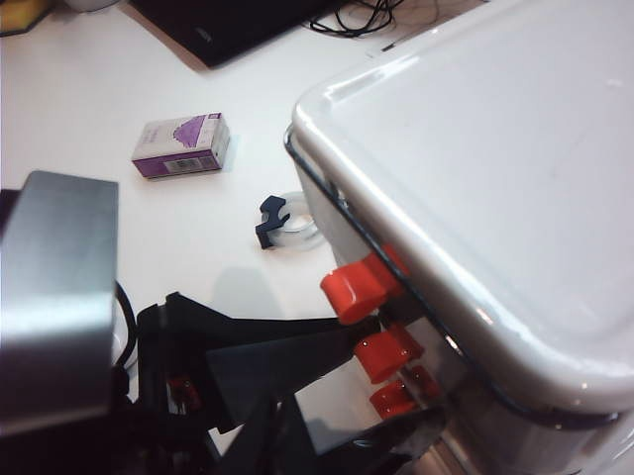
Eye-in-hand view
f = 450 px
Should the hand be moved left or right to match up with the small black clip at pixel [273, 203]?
Hmm, left.
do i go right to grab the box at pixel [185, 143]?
nope
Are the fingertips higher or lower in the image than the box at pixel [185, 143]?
The fingertips are lower in the image.
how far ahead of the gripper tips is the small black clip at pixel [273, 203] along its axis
9.3in along the approach axis.
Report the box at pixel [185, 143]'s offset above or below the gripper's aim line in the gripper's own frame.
For the arm to point straight at the box at pixel [185, 143], its up/down shift in the tool frame is 2.1in down.
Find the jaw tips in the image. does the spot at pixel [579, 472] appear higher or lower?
In the image, the spot at pixel [579, 472] appears lower than the jaw tips.
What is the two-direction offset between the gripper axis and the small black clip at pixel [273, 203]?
The gripper should go 1.3in to the left and 2.9in down.
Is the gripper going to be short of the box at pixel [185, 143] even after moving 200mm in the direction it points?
yep
